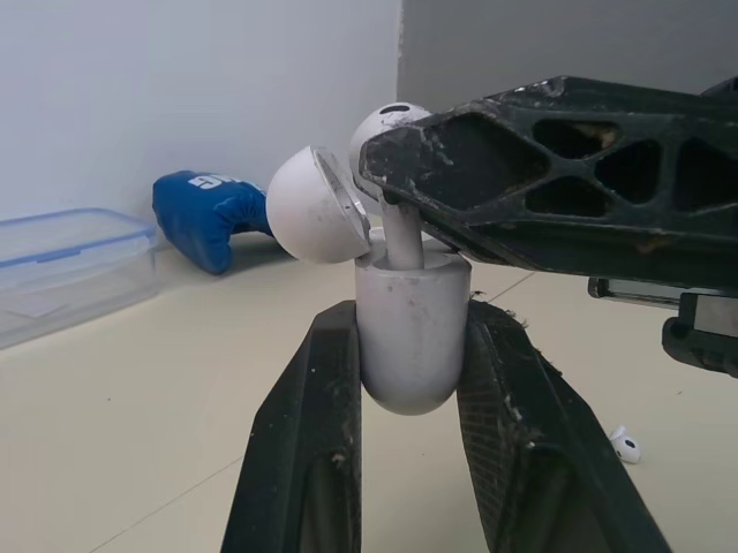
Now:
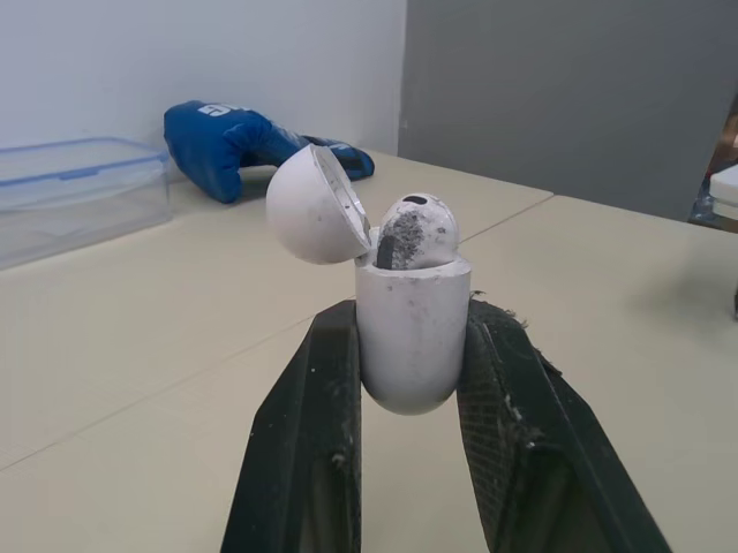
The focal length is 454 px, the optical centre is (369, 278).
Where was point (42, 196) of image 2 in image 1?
[18, 280]
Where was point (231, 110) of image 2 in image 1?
[222, 182]
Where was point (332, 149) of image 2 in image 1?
hidden
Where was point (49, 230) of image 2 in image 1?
[24, 315]
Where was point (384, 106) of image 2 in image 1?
hidden
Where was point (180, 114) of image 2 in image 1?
[169, 185]
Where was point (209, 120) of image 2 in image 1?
[199, 192]
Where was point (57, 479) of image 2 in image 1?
out of view
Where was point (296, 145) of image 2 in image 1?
hidden
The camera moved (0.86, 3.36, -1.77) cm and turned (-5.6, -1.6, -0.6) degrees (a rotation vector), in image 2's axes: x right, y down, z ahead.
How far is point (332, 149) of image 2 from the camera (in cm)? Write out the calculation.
In image 1: hidden, so can't triangulate
Estimated depth: about 64.7 cm
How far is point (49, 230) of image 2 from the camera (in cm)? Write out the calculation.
In image 1: (24, 315)
Lens distortion: small
With the camera's turn undone = (24, 315) rotated by (5.6, 1.6, 0.6) degrees = (44, 267)
Disparity in y = 267 - 230 = 37 px
Pixels from centre = 267 - 278 = -11 px
Depth = (focal length * move down - pixels from centre * move ahead) / disparity = (454 * 3.36 - (-11) * (-1.77)) / 37 = (1525.44 - 19.47) / 37 = 1505.97 / 37 = 40.7 cm
